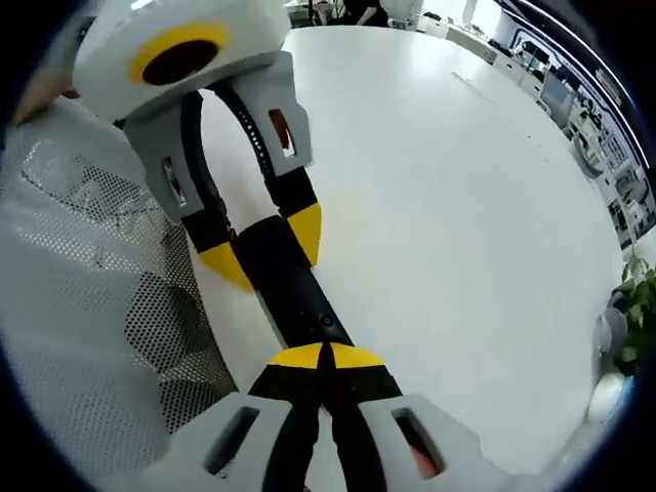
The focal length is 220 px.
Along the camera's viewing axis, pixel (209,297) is 14.4 cm out.
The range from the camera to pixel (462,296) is 14.7 cm.
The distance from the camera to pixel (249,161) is 19.1 cm.
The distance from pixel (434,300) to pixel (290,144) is 14.6 cm.
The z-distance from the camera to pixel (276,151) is 9.9 cm.
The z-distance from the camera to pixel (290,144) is 10.5 cm.
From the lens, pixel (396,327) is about 14.0 cm away.
